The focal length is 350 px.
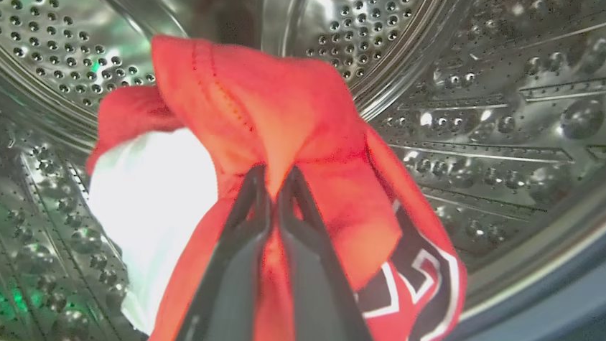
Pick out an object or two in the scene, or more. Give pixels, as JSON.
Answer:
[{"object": "washing machine drum", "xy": [39, 12]}, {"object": "red patterned garment", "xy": [255, 99]}]

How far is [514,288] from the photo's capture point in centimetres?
17.2

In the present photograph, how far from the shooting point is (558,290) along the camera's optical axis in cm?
15.6

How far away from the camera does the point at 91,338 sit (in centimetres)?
18.4

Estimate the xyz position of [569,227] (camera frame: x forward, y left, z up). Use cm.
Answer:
(16.4, -11.9, -2.5)

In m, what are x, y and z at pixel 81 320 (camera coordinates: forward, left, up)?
(0.189, 0.122, -0.083)

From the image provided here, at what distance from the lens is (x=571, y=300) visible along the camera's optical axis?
0.491ft

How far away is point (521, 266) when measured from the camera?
6.85 inches

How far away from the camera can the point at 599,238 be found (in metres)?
0.15

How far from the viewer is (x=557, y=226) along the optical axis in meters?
0.17

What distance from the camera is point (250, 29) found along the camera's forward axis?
0.36 meters
